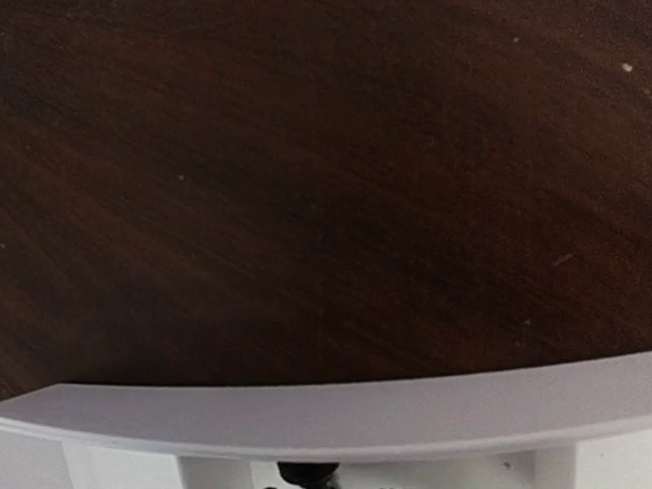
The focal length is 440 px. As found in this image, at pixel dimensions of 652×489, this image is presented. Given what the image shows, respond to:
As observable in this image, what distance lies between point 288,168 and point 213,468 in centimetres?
8.9

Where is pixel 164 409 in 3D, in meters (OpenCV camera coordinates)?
(-0.040, 0.040, 0.100)

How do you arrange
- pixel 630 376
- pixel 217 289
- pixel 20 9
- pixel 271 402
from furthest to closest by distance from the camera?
pixel 20 9, pixel 217 289, pixel 271 402, pixel 630 376

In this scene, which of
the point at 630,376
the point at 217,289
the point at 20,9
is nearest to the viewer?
the point at 630,376

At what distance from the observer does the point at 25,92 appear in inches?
5.70

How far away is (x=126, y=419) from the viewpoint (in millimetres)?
91

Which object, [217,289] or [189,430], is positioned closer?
[189,430]

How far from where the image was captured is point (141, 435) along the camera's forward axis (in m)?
0.081

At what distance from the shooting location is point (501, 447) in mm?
63

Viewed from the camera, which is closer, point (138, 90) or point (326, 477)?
point (326, 477)

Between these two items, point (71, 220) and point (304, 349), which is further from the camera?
point (71, 220)

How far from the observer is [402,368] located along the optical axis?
4.19 inches

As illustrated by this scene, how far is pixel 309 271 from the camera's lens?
0.113m

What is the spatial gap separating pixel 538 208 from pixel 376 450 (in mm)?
69

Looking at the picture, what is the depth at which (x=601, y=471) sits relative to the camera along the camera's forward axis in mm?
89

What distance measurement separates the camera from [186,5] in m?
0.127

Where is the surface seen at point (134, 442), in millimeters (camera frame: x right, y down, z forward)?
(-39, 40, 78)

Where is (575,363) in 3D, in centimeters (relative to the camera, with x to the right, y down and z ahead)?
(6.2, 2.8, 9.4)

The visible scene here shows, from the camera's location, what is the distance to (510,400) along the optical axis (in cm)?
8.0

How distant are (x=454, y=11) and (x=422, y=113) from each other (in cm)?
3.2

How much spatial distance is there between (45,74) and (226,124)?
0.091 meters

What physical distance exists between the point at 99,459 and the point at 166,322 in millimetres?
59

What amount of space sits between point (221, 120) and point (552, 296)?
3.95 inches
